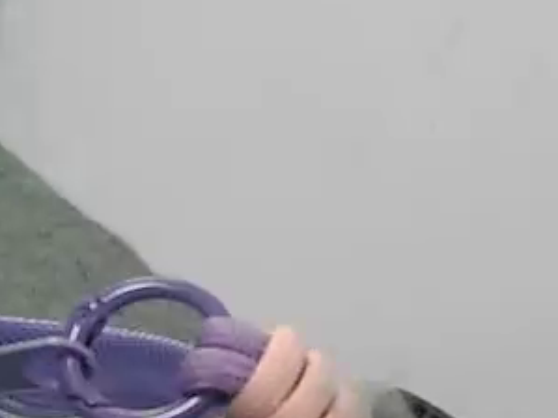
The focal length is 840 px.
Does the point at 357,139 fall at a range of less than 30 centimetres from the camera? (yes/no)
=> no
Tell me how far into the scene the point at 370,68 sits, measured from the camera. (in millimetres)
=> around 479 millimetres
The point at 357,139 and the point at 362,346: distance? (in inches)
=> around 5.1 inches
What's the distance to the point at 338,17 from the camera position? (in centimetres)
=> around 48.1 centimetres
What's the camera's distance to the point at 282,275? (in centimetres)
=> around 53.2 centimetres
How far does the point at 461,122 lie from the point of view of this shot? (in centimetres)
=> around 46.2 centimetres
